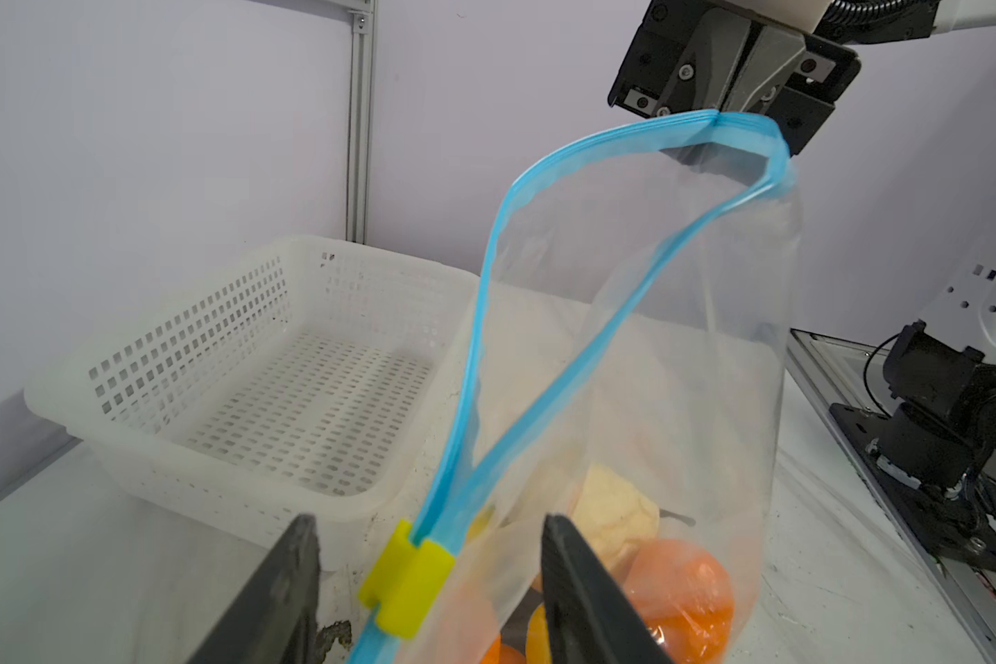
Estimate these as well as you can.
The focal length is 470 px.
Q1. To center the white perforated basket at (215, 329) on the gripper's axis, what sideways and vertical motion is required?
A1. left: 21.6 centimeters, down: 16.6 centimeters

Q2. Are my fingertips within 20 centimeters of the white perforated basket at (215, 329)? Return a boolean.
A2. false

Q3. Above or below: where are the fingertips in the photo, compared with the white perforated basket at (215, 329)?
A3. below

